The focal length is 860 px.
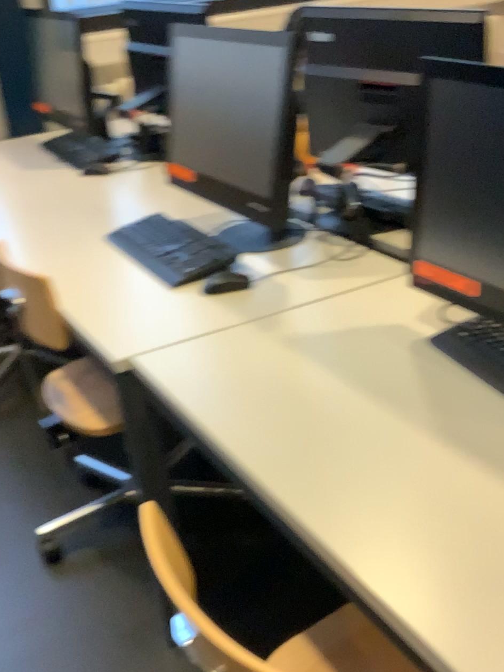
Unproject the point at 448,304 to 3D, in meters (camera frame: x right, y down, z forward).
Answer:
(0.38, -0.06, 1.65)

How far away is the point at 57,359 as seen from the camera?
324 cm

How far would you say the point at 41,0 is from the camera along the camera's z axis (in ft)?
11.3

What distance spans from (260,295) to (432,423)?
60cm

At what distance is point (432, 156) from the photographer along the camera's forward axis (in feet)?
4.80

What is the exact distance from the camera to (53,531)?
2252 millimetres

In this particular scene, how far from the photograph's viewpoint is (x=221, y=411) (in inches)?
54.0

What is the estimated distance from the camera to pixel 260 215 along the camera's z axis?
203cm

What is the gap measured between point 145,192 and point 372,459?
1548 mm

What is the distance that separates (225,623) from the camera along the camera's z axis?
5.90 ft

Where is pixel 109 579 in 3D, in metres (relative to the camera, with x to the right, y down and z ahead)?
(-0.36, 0.61, 2.12)

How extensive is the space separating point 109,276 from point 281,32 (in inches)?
25.3

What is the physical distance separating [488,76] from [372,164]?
0.81 meters

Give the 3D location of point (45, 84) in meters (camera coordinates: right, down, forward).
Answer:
(-0.85, -1.03, 3.59)

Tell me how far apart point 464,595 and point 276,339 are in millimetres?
731

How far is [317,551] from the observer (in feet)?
3.49

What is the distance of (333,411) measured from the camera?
1.34 metres
